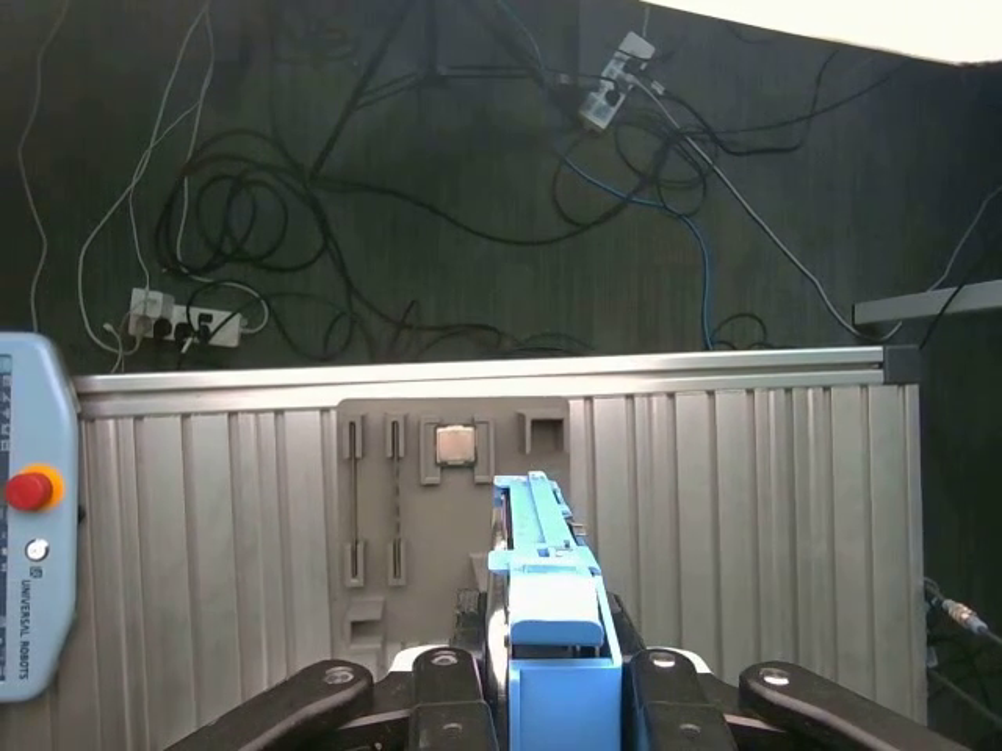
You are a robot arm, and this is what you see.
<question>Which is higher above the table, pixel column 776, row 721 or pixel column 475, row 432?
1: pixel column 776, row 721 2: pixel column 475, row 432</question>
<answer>1</answer>
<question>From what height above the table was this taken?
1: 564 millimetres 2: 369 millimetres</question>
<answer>1</answer>
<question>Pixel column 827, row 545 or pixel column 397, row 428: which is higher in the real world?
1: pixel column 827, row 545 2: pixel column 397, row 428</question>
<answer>2</answer>
